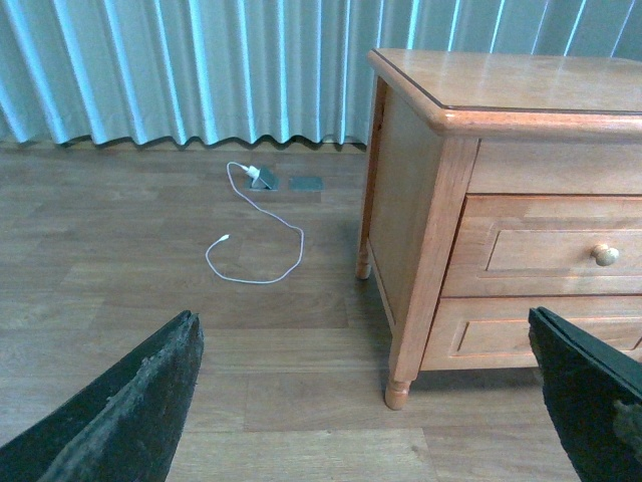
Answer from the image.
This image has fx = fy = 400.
how much further does the gripper need to advance to be level with the drawer at [520, 245]
Answer:
around 34.3 centimetres
Before grasping the drawer at [520, 245], does the gripper need to go left? Return a boolean.
Answer:
false
